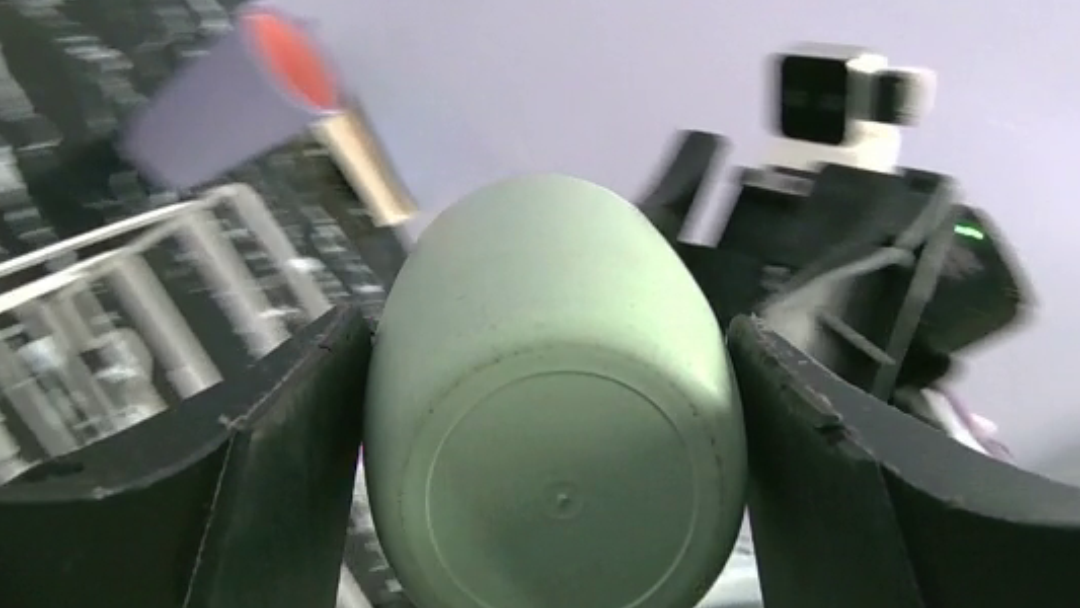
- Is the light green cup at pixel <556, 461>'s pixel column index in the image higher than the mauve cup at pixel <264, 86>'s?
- yes
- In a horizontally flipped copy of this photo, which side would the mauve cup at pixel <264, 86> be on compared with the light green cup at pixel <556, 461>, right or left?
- right
